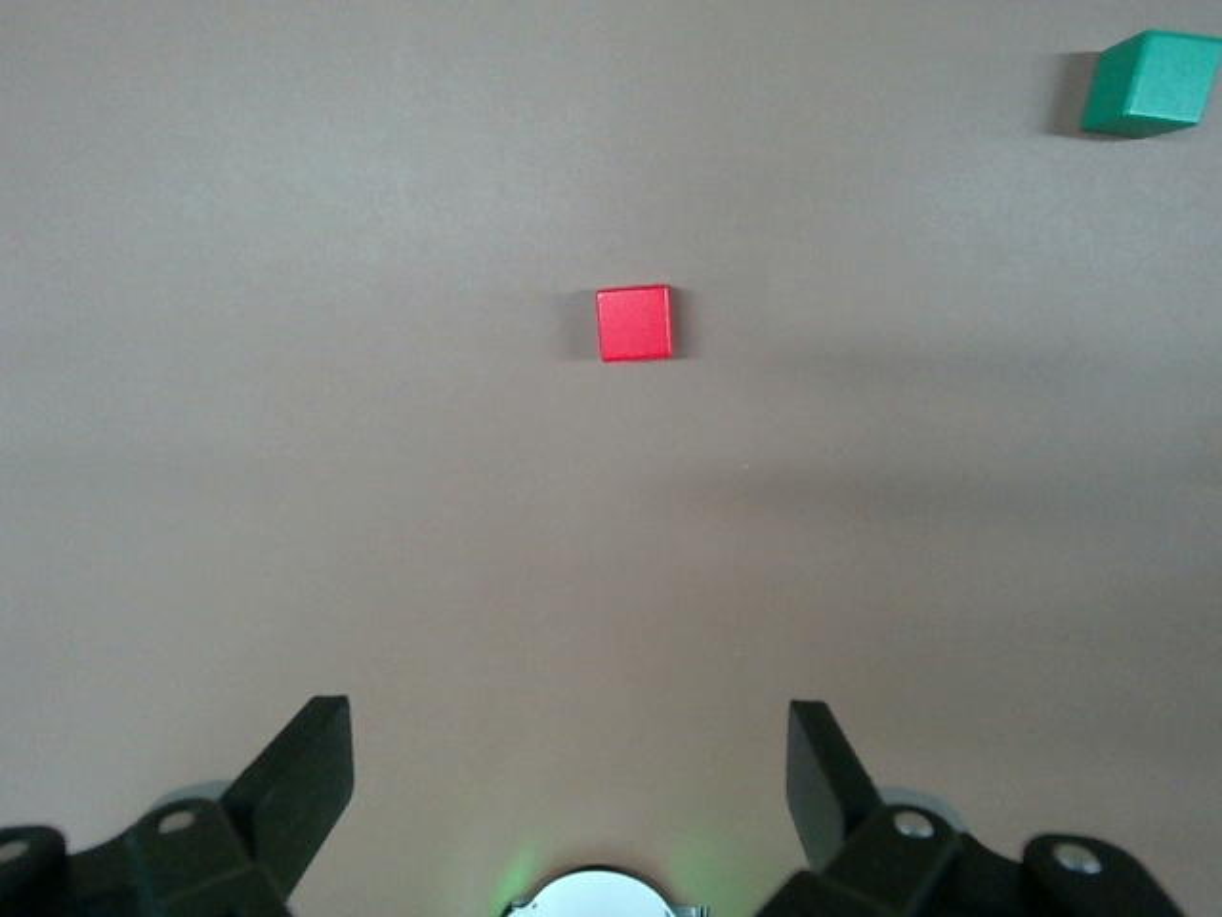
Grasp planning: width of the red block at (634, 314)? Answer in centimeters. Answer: 4.9 centimeters
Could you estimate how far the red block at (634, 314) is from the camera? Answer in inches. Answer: 20.0 inches
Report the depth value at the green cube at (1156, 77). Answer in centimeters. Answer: 45.7 centimeters
